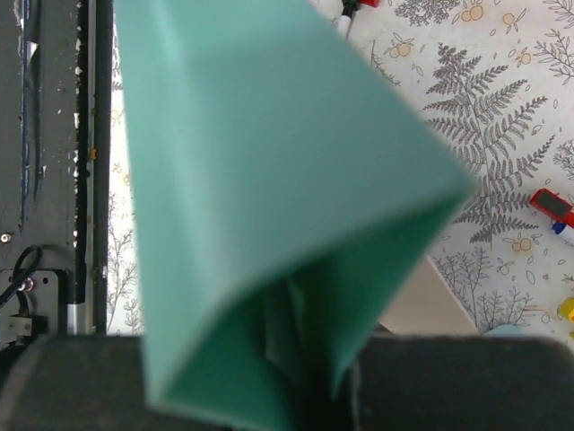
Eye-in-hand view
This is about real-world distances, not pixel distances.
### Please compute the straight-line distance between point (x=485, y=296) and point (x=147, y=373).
About 11.9 inches apart.

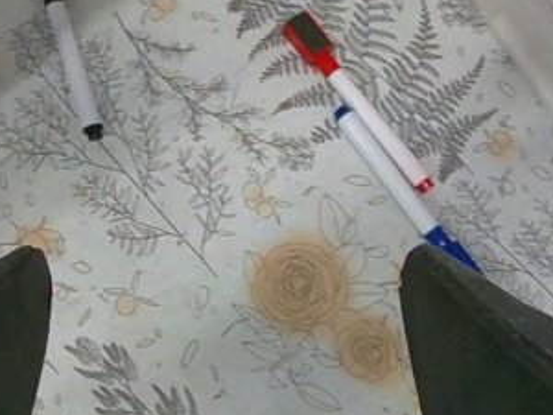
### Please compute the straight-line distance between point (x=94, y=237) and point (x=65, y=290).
About 1.1 inches apart.

